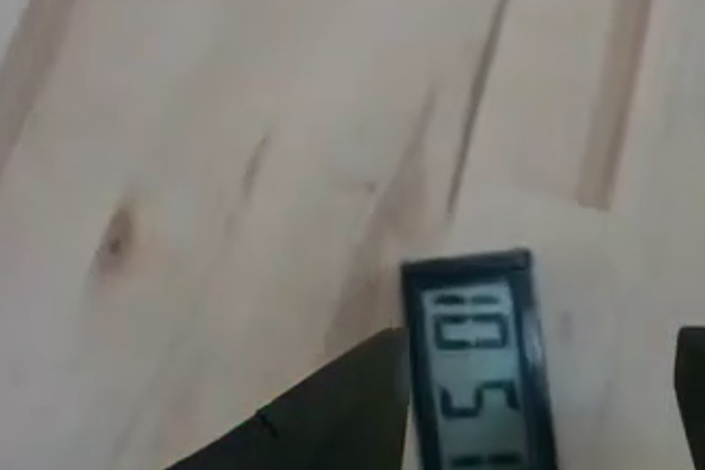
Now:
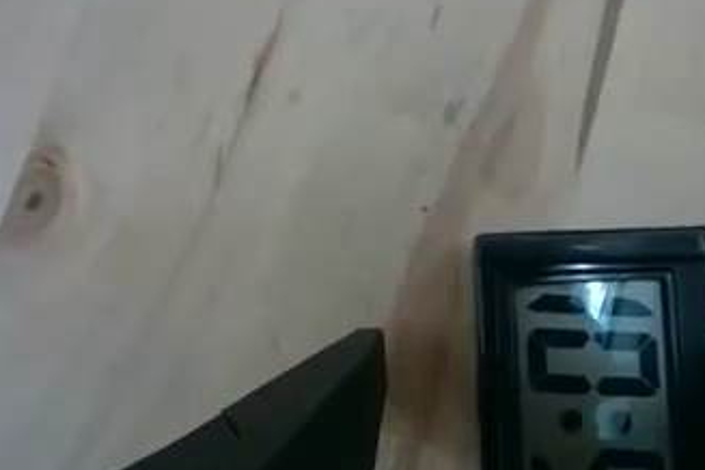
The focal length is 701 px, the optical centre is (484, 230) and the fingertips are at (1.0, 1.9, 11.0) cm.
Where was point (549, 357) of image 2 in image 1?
[445, 330]
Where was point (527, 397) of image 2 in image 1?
[433, 353]
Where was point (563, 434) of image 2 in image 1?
[457, 373]
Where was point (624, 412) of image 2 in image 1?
[491, 359]
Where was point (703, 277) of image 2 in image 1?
[528, 278]
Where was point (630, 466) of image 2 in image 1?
[496, 387]
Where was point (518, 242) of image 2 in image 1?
[421, 263]
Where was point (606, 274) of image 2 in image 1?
[476, 280]
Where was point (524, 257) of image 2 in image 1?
[430, 272]
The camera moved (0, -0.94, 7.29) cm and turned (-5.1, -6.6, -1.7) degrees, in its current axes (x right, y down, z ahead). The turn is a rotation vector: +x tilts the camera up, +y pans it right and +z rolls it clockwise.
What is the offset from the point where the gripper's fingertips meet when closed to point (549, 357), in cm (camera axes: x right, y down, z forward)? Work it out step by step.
Same point in image 1: (445, 330)
Lens distortion: small
Corrected for the turn = (445, 330) rotated by (5.1, 6.6, 1.7) degrees = (524, 267)
Parallax in y = 267 − 357 = -90 px
Pixels from centre = 267 − 230 = 37 px
Depth = (focal length × move down − pixels from centre × move ahead) / parallax = (701 × (-0.94) − 37 × 7.29) / (-90) = (-658.94 − 269.73) / (-90) = -928.67 / (-90) = 10.3 cm
Right of the camera = (x − centre x) × depth / focal length = (549 − 484) × 10.3 / 701 = 1.0 cm
Down from the camera = (y − centre y) × depth / focal length = (357 − 230) × 10.3 / 701 = 1.9 cm
From the fingertips = (right, down, depth) − fingertips = (1.0, 1.9, 10.3) − (1.0, 1.9, 11.0) = (0.0, 0.0, -0.7) cm
Is that point where the fingertips would close? yes
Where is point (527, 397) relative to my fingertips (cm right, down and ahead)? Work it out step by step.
Same point in image 1: (433, 353)
Lens distortion: small
Corrected for the turn = (433, 353) rotated by (5.1, 6.6, 1.7) degrees = (511, 289)
Parallax in y = 289 − 397 = -108 px
Pixels from centre = 289 − 230 = 59 px
Depth = (focal length × move down − pixels from centre × move ahead) / parallax = (701 × (-0.94) − 59 × 7.29) / (-108) = (-658.94 − 430.11) / (-108) = -1089.05 / (-108) = 10.1 cm
Right of the camera = (x − centre x) × depth / focal length = (527 − 484) × 10.1 / 701 = 0.6 cm
Down from the camera = (y − centre y) × depth / focal length = (397 − 230) × 10.1 / 701 = 2.4 cm
From the fingertips = (right, down, depth) − fingertips = (0.6, 2.4, 10.1) − (1.0, 1.9, 11.0) = (-0.4, 0.5, -0.9) cm
Is that point where the fingertips would close? yes
